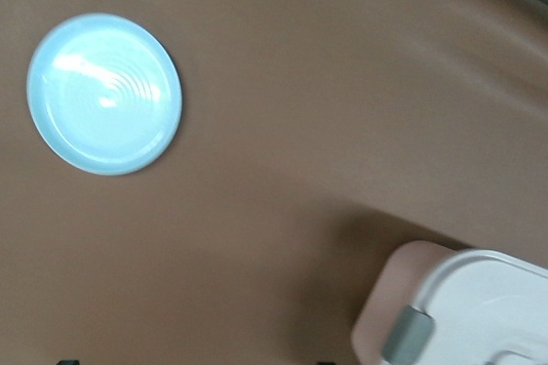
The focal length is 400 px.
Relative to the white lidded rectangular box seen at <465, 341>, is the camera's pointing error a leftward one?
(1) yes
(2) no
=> 1
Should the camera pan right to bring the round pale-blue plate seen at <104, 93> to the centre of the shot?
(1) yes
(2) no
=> 2
